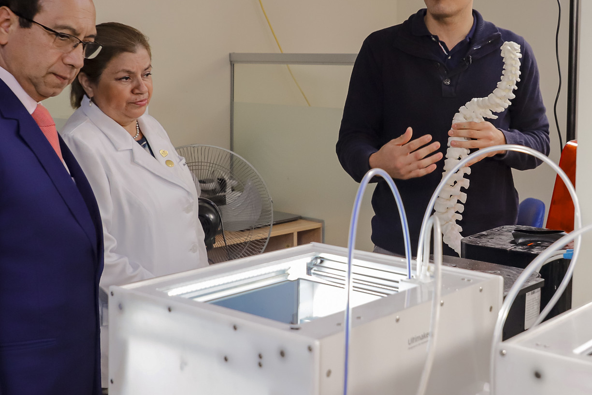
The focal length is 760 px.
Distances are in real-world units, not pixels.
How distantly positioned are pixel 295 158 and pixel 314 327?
2.63 metres

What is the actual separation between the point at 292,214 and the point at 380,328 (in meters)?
2.62

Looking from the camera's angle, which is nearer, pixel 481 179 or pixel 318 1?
pixel 481 179

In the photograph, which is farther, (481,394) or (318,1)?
(318,1)

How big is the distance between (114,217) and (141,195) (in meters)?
0.08

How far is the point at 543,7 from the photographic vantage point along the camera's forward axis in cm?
412

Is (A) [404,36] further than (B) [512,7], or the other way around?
(B) [512,7]

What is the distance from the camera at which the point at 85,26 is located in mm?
1205

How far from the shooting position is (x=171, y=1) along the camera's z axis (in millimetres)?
3548

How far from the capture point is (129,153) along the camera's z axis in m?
1.68

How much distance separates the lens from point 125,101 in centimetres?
169

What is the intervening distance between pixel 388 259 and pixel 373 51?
90 centimetres

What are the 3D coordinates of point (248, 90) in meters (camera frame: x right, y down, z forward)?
(-0.23, -0.52, 3.70)

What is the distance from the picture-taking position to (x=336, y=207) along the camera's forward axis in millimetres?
3205

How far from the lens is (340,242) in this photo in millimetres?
3401

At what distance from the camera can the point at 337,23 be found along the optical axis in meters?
4.35

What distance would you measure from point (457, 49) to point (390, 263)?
0.88 metres

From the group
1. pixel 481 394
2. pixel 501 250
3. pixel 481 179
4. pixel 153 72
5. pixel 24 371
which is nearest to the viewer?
pixel 481 394

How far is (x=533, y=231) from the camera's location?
4.88ft

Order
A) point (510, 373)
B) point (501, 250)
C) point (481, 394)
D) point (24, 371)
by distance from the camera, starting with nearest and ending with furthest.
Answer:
1. point (510, 373)
2. point (481, 394)
3. point (24, 371)
4. point (501, 250)

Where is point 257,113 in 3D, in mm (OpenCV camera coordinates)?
(-185, -399, 3619)

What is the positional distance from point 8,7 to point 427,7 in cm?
98

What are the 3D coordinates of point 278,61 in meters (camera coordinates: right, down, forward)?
(-0.08, -0.62, 3.44)
